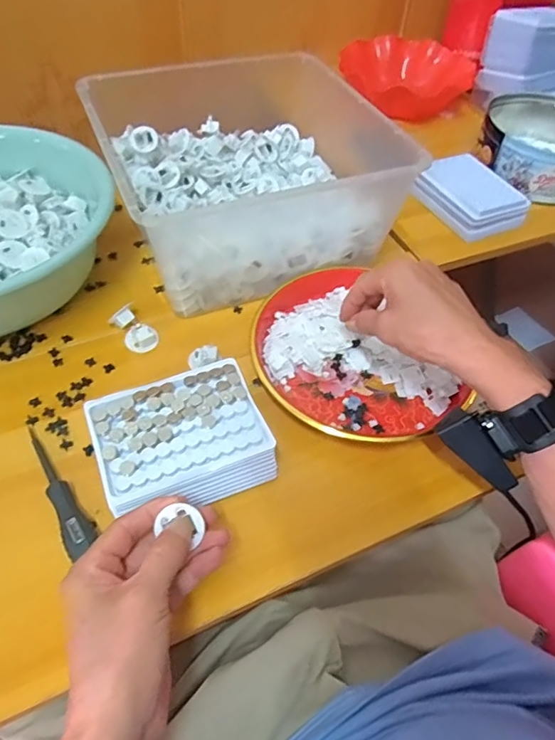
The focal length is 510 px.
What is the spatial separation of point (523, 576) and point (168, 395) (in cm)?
34.0

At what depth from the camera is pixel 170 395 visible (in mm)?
415

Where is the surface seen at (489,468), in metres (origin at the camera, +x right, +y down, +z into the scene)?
(0.165, 0.077, 0.397)

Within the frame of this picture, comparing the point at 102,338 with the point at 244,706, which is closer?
the point at 244,706

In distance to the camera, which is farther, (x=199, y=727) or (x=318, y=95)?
(x=318, y=95)

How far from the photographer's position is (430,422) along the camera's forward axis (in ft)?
1.54

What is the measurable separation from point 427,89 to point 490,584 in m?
0.76

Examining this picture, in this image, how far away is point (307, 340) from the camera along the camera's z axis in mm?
511

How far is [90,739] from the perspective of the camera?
9.96 inches

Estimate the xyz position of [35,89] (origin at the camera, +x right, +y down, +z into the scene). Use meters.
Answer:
(-0.386, -0.449, 0.812)

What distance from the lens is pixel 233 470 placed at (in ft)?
1.29

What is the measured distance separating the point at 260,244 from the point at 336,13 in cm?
60.1

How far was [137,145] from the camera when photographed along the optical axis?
59.9 centimetres

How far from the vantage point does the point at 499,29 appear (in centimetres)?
77.1

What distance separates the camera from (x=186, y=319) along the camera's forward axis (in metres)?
0.54

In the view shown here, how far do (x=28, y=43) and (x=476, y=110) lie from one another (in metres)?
0.72

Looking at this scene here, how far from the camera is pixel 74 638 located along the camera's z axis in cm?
28.4

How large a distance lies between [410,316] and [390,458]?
5.30 inches

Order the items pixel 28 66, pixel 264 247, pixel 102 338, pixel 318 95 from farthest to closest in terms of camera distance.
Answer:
pixel 28 66
pixel 318 95
pixel 264 247
pixel 102 338

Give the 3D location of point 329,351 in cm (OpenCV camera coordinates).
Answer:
(5.1, -1.8, 50.3)

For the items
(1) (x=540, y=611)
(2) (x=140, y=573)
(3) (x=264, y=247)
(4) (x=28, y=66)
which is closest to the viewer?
(2) (x=140, y=573)

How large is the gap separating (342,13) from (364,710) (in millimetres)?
1040

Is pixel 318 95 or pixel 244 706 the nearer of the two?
pixel 244 706
